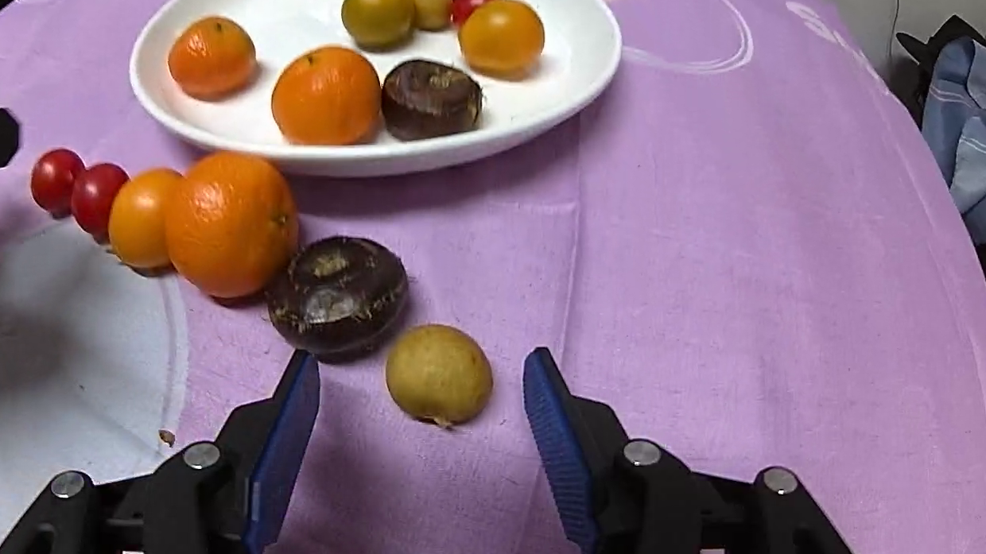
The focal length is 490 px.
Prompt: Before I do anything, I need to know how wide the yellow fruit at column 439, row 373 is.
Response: 30 millimetres

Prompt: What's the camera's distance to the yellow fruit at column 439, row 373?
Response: 121 millimetres

